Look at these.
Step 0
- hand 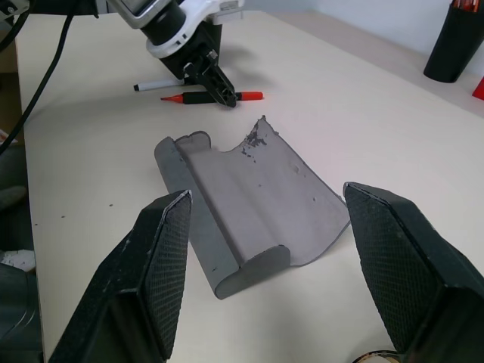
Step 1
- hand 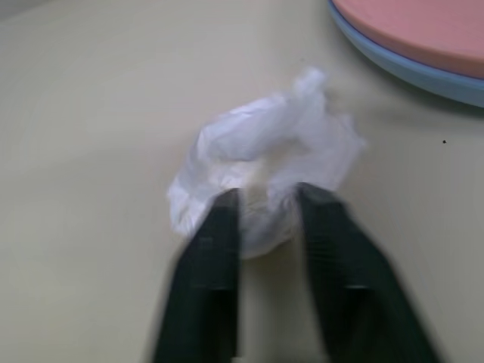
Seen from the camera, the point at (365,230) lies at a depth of 9.2 cm.
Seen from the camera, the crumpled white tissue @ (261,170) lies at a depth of 11.0 cm.
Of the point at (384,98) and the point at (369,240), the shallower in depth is the point at (369,240).
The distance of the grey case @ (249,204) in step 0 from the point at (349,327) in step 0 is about 11.8 cm.
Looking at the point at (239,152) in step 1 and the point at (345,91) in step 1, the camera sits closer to the point at (239,152) in step 1.
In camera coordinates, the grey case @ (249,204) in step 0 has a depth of 26.1 cm.
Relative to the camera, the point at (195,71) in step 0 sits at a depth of 35.4 cm.
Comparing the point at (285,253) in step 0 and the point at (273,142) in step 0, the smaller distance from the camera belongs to the point at (285,253) in step 0.
